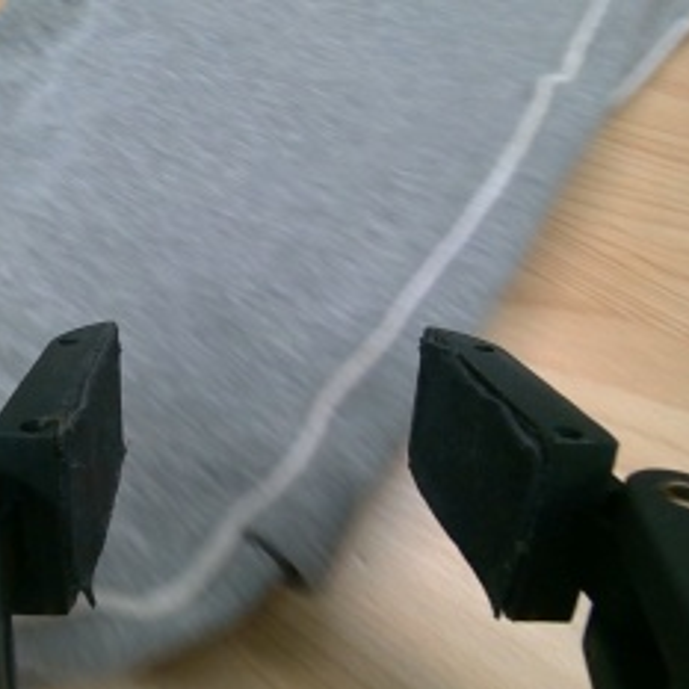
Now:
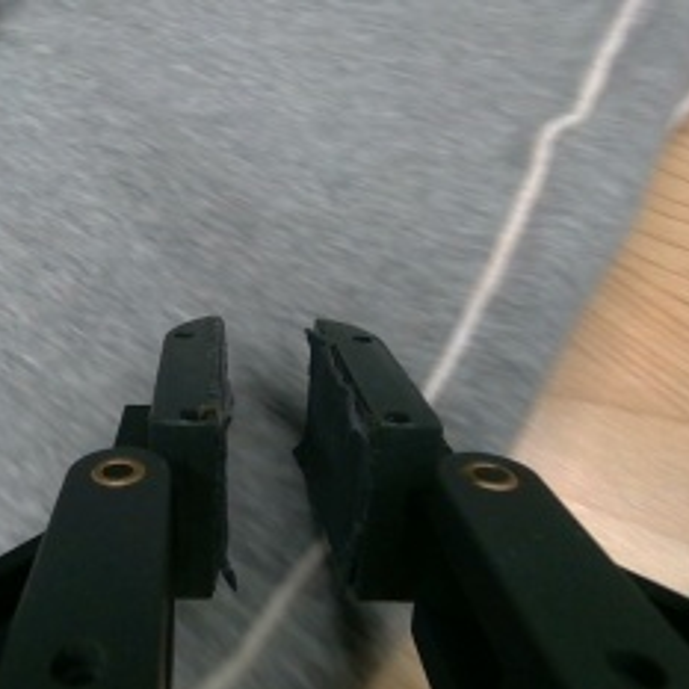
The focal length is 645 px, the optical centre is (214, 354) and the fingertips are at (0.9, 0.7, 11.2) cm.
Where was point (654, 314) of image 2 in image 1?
[584, 250]
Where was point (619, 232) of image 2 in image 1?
[557, 197]
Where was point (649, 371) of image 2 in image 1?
[583, 284]
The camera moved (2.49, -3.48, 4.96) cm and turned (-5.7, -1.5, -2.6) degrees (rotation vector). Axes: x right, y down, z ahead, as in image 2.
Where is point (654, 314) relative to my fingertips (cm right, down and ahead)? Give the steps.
Same point in image 1: (584, 250)
Lens distortion: small
Without the rotation = (584, 250) rotated by (5.7, 1.5, 2.6) degrees = (621, 199)
Disparity in y = 199 - 314 = -115 px
Pixels from centre = 199 - 354 = -155 px
Depth = (focal length * move down - pixels from centre * move ahead) / disparity = (645 * (-3.48) - (-155) * 4.96) / (-115) = (-2244.6 - (-768.8)) / (-115) = -1475.8 / (-115) = 12.8 cm
Right of the camera = (x - centre x) * depth / focal length = (654 - 214) * 12.8 / 645 = 8.7 cm
Down from the camera = (y - centre y) * depth / focal length = (314 - 354) * 12.8 / 645 = -0.8 cm
From the fingertips = (right, down, depth) - fingertips = (8.7, -0.8, 12.8) - (0.9, 0.7, 11.2) = (7.8, -1.5, 1.6) cm
Would the fingertips close on that exact spot? no
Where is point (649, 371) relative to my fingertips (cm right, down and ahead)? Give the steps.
Same point in image 1: (583, 284)
Lens distortion: small
Without the rotation = (583, 284) rotated by (5.7, 1.5, 2.6) degrees = (616, 234)
Disparity in y = 234 - 371 = -137 px
Pixels from centre = 234 - 354 = -120 px
Depth = (focal length * move down - pixels from centre * move ahead) / disparity = (645 * (-3.48) - (-120) * 4.96) / (-137) = (-2244.6 - (-595.2)) / (-137) = -1649.4 / (-137) = 12.0 cm
Right of the camera = (x - centre x) * depth / focal length = (649 - 214) * 12.0 / 645 = 8.1 cm
Down from the camera = (y - centre y) * depth / focal length = (371 - 354) * 12.0 / 645 = 0.3 cm
From the fingertips = (right, down, depth) - fingertips = (8.1, 0.3, 12.0) - (0.9, 0.7, 11.2) = (7.2, -0.4, 0.8) cm
Would the fingertips close on that exact spot? no
